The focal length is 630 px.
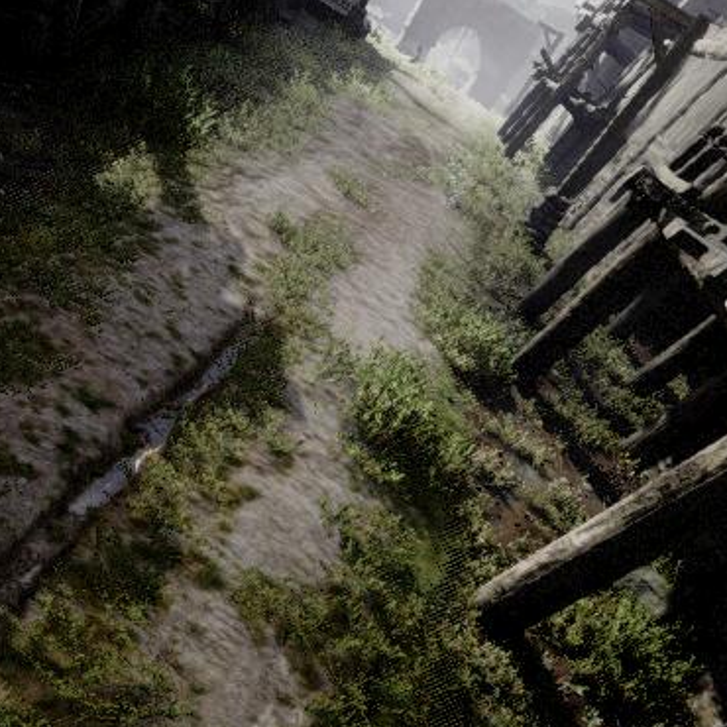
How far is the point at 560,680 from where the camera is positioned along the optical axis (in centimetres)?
513

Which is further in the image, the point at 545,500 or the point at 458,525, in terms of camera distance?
the point at 545,500

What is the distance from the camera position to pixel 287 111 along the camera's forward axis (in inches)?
494

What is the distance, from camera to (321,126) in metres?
13.1

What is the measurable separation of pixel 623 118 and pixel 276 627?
13126mm

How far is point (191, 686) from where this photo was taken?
3.12 m

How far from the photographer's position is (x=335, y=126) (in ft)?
45.0

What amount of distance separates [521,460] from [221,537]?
4.59 metres

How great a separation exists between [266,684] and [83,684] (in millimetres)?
1027

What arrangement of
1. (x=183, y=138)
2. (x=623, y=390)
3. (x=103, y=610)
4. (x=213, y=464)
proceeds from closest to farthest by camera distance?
(x=103, y=610)
(x=213, y=464)
(x=183, y=138)
(x=623, y=390)

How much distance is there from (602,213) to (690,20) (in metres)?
5.11

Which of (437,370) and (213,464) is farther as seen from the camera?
(437,370)

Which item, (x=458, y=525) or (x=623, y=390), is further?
(x=623, y=390)

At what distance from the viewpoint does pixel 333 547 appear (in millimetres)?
4513

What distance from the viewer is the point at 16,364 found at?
415 cm

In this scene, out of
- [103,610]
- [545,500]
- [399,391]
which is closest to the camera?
[103,610]

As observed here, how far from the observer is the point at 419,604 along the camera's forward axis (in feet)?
15.0

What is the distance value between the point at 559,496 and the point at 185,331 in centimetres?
455

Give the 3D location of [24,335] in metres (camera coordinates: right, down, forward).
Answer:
(-2.51, -0.21, 4.40)

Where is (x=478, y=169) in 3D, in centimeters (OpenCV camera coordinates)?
(278, -483, 1730)

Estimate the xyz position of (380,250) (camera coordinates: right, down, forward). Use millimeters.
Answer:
(181, -1599, 9506)

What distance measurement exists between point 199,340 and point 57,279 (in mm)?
1295

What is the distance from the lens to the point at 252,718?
10.4 feet
